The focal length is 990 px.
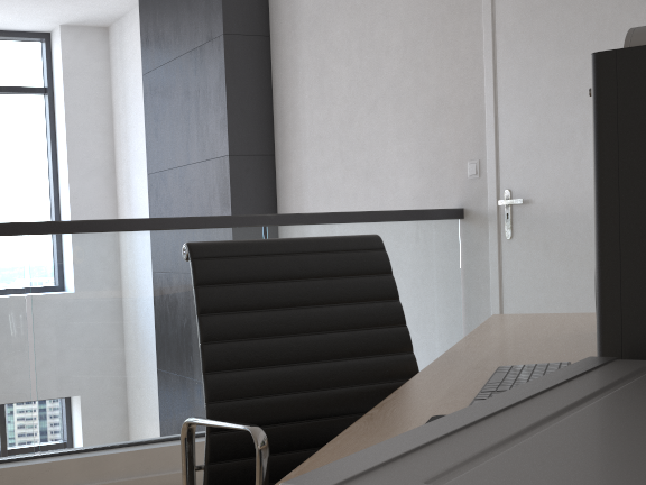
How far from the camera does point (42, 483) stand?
360 centimetres

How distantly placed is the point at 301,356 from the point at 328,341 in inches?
2.8

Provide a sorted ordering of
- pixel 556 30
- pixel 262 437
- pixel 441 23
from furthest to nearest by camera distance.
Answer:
pixel 441 23, pixel 556 30, pixel 262 437

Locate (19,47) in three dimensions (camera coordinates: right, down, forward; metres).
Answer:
(-2.81, -1.81, 9.16)

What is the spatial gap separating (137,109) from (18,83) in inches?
56.3

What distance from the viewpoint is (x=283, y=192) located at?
6.21 m

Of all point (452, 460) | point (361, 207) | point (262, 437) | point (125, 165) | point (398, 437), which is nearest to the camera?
point (452, 460)

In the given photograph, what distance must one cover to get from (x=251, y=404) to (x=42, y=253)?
2.04 metres

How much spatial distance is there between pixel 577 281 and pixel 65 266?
79.1 inches

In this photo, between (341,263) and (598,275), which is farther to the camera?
(341,263)

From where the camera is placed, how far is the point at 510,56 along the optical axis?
14.3 feet

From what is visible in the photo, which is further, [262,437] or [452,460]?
[262,437]

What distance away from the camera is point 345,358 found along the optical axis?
80.3 inches

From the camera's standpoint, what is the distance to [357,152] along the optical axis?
544 centimetres

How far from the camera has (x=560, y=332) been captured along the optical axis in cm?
232

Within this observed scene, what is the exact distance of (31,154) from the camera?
919 cm

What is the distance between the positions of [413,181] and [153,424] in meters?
1.87

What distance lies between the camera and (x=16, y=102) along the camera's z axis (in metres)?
9.13

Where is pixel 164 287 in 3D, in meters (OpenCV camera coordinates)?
(-0.64, 0.18, 3.95)

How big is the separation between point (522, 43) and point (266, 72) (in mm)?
2318

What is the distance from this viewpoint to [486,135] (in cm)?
450

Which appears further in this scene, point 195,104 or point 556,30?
point 195,104

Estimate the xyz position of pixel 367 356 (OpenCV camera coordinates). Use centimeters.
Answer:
(9, 24, 206)
